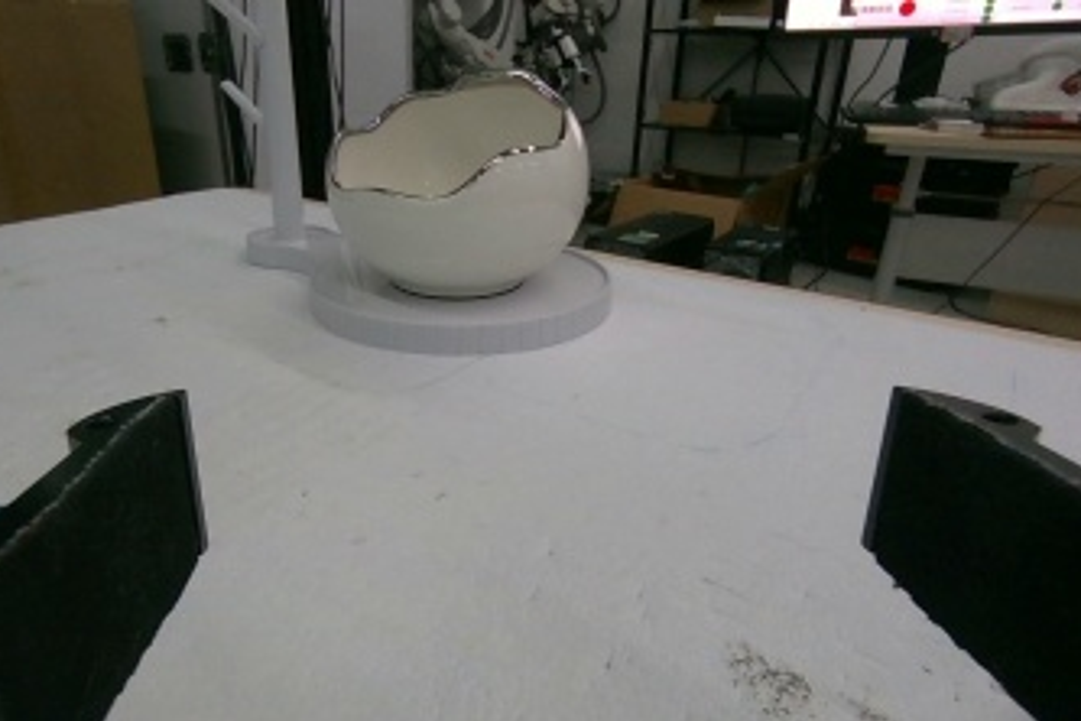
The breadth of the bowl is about 12 centimeters.
